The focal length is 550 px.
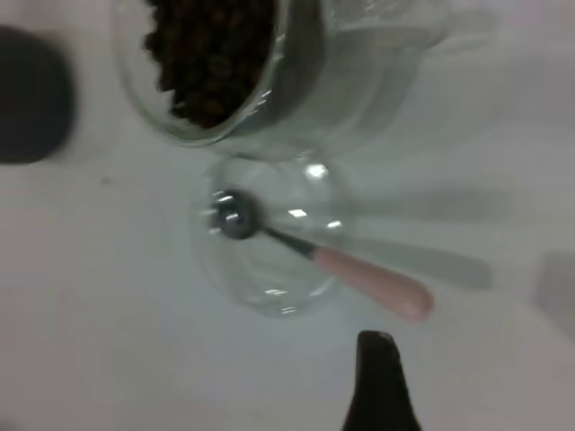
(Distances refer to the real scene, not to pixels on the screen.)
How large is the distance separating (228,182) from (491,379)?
15.8 cm

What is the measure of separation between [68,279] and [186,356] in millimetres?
129

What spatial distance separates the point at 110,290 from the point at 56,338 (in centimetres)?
8.8

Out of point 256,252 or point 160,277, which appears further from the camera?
point 160,277

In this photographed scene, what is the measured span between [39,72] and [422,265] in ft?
0.893

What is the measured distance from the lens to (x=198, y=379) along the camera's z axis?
32.5 cm

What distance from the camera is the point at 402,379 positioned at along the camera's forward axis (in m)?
0.103

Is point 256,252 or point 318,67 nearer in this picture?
point 318,67

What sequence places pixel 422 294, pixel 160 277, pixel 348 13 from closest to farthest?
pixel 422 294, pixel 348 13, pixel 160 277

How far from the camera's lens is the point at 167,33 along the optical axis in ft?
0.692

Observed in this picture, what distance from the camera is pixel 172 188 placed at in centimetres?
32.4

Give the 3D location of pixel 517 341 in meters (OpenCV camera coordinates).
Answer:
(0.089, 0.046, 0.209)

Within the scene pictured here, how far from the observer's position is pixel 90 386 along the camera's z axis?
399mm

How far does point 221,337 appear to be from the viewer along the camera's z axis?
0.309 m

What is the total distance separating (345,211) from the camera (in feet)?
0.826

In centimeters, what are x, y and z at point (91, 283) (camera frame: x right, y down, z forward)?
(-13.4, 4.4, 38.5)

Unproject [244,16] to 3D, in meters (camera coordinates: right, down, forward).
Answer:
(-0.013, -0.070, 0.190)

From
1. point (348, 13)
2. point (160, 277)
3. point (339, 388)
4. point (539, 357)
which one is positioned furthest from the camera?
point (160, 277)

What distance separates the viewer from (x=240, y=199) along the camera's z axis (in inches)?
11.20

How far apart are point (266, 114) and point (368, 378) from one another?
0.425 ft

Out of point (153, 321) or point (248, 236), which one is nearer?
point (248, 236)

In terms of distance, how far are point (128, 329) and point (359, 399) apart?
0.295 meters

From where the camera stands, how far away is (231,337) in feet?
0.998
